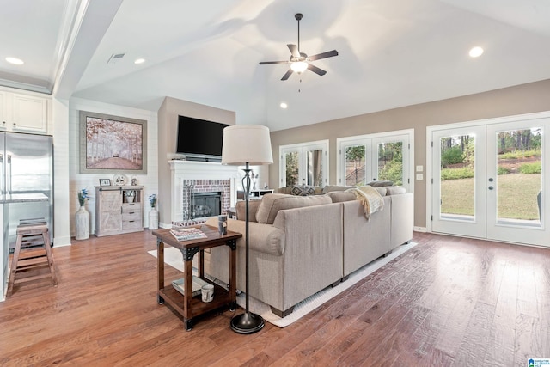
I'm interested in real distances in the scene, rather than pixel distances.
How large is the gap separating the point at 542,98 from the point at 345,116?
11.2ft

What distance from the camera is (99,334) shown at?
1811mm

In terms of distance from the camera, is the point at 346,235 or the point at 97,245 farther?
the point at 97,245

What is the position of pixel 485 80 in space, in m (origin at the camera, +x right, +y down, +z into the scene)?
(3.54, -1.73, 4.36)

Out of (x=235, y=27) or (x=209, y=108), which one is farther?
(x=209, y=108)

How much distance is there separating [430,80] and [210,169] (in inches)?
190

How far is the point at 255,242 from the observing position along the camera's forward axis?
83.1 inches

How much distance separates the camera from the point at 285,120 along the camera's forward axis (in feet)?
24.7

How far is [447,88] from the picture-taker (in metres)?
4.73

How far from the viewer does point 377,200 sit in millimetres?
3164

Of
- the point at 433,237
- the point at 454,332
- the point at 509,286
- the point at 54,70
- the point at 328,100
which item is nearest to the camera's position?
the point at 454,332

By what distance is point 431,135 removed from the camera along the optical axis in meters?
5.14

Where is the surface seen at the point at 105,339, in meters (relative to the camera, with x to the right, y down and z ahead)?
(-1.15, 1.06, 1.75)

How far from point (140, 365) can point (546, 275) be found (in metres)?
4.09

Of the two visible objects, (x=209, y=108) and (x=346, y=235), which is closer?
(x=346, y=235)

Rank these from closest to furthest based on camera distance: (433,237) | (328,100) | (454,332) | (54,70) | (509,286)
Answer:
(454,332)
(509,286)
(54,70)
(433,237)
(328,100)

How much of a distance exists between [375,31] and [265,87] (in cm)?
298

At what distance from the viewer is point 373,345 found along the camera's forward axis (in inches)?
67.4

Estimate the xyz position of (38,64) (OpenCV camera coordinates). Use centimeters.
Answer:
(-313, -158, 343)

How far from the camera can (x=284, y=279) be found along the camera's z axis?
2.01 meters

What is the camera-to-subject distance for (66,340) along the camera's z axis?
1746mm

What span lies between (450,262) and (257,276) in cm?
273

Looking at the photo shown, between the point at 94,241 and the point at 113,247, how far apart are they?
2.32 ft
